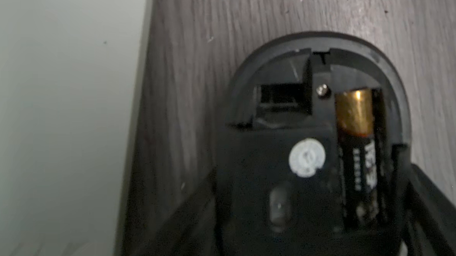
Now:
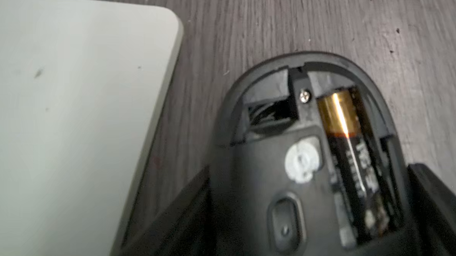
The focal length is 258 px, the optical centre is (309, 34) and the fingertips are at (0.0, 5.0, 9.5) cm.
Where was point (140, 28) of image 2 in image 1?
out of view
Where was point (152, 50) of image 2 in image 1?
[118, 21]
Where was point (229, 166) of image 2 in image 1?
[233, 150]
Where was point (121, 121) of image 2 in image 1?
[93, 106]
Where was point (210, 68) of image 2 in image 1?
[190, 34]
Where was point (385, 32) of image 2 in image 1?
out of view
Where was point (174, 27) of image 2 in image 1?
out of view
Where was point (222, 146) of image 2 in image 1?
[226, 125]
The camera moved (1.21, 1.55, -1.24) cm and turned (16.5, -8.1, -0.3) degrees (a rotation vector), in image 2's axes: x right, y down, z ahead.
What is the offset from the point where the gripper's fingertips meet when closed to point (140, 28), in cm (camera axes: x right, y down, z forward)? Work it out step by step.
In image 1: out of view, so can't triangulate
Depth by eye ≈ 11.2 cm
Right of the camera = (x - centre x) × depth / focal length = (140 - 309) × 11.2 / 258 = -7.3 cm
Down from the camera = (y - centre y) × depth / focal length = (28 - 34) × 11.2 / 258 = -0.3 cm
Offset = (right, down, depth) - fingertips = (-7.3, -0.3, 11.2) - (0.0, 5.0, 9.5) = (-7.3, -5.3, 1.7) cm
If I closed now, would that point be between the fingertips? no
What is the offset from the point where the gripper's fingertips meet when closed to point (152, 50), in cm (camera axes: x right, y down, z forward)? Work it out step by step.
In image 1: (118, 21)
Lens distortion: small
With the camera's turn undone = (118, 21) rotated by (-16.5, 8.1, 0.3) degrees = (165, 94)
Parallax in y = 94 - 50 = 44 px
Pixels from centre = 94 - 34 = 60 px
Depth = (focal length × move down - pixels from centre × move ahead) / parallax = (258 × 1.55 - 60 × (-1.24)) / 44 = (399.9 - (-74.4)) / 44 = 474.3 / 44 = 10.8 cm
Right of the camera = (x - centre x) × depth / focal length = (152 - 309) × 10.8 / 258 = -6.6 cm
Down from the camera = (y - centre y) × depth / focal length = (50 - 34) × 10.8 / 258 = 0.7 cm
Offset = (right, down, depth) - fingertips = (-6.6, 0.7, 10.8) - (0.0, 5.0, 9.5) = (-6.6, -4.3, 1.3) cm
If I closed now, would that point be between the fingertips? no
